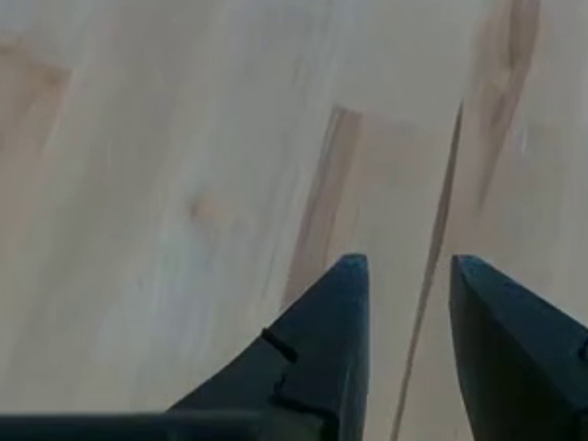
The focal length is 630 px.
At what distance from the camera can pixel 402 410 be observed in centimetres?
19.9

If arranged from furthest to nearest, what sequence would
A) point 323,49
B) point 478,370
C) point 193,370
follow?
point 323,49
point 193,370
point 478,370

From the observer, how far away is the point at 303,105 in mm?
218

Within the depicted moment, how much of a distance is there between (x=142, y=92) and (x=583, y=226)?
0.518ft

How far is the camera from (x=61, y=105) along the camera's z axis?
0.706 feet

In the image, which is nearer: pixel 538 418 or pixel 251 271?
pixel 538 418

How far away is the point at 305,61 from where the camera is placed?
22.1 centimetres

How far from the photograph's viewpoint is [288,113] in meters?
0.217

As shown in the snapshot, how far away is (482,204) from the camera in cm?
21.2

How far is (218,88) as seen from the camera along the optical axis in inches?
8.58

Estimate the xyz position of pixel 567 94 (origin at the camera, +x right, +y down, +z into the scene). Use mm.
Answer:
(101, -46, 221)

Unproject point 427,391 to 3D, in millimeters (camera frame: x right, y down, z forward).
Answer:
(43, 54, 201)

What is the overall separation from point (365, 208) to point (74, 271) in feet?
0.308

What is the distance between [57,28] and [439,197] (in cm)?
14.2

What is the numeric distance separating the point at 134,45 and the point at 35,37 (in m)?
0.032

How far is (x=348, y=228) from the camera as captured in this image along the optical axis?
210mm

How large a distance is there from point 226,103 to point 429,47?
0.249 ft

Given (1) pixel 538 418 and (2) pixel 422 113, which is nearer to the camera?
(1) pixel 538 418

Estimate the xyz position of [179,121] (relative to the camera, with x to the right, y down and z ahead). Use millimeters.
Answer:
(-38, -33, 215)

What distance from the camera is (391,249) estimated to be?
0.685ft

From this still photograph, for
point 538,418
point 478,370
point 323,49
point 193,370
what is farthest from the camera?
point 323,49
